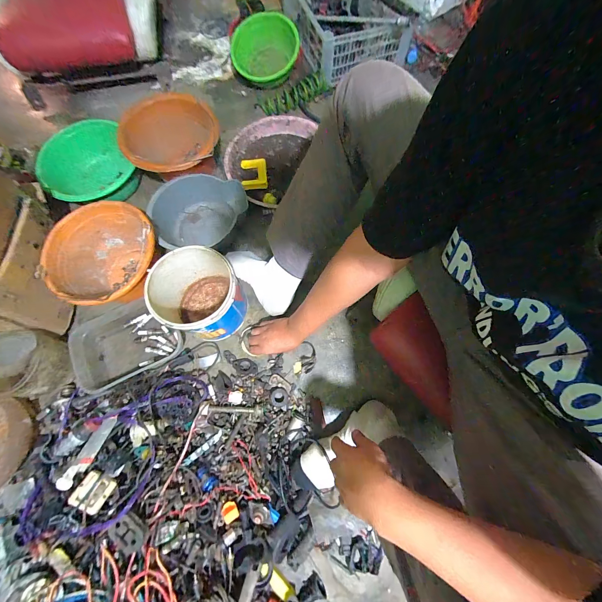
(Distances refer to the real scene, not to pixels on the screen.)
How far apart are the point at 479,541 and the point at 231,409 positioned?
510mm

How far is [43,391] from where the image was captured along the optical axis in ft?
2.007

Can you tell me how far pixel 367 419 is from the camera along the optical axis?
0.590 metres

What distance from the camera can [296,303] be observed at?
2.270 feet

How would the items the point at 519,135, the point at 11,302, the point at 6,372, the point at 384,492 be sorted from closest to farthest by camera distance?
the point at 519,135
the point at 384,492
the point at 11,302
the point at 6,372

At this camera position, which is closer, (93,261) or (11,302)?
(11,302)

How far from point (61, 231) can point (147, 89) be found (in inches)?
25.38

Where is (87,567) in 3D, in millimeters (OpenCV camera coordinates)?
(-389, 487, 494)

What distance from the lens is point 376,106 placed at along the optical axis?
43.3 cm

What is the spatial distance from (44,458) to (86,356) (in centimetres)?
21.7

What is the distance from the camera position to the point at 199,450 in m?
0.613

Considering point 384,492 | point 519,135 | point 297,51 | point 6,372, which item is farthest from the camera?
point 297,51

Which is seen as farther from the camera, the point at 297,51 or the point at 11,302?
the point at 297,51

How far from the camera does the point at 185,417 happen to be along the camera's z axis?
2.068ft

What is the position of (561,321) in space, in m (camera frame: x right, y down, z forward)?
(0.204, 0.016, 0.212)

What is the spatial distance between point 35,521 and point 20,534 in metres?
0.026

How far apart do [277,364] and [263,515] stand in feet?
1.012

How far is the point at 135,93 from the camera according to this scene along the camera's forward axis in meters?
0.925

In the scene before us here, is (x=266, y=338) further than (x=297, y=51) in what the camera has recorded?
No

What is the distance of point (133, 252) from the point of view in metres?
0.765

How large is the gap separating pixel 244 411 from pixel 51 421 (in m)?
0.465

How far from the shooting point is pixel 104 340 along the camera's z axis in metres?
0.685

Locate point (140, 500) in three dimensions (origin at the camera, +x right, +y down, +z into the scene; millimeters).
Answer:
(-309, 385, 521)
